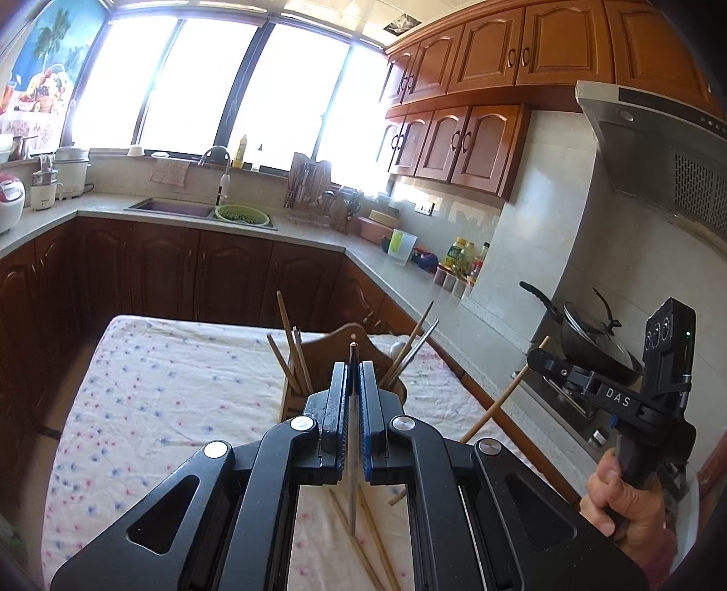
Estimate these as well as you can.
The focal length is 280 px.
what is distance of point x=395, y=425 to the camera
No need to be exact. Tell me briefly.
Around 78 millimetres.
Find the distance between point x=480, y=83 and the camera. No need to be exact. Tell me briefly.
About 804 millimetres from the camera.
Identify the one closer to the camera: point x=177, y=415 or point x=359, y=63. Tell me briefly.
Point x=177, y=415, I think.
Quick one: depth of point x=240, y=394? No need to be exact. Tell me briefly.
About 413 millimetres from the camera.
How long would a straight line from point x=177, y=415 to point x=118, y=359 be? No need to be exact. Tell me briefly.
roughly 171 millimetres
